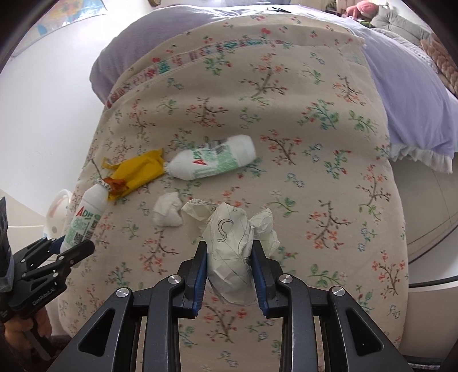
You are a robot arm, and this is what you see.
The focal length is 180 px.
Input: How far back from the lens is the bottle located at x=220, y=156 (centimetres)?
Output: about 21.0 centimetres
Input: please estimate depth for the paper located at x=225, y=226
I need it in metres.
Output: about 0.108 metres
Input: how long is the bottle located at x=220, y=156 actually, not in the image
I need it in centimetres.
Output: about 11.4 centimetres
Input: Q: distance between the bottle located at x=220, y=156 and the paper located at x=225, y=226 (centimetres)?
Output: about 12.3 centimetres
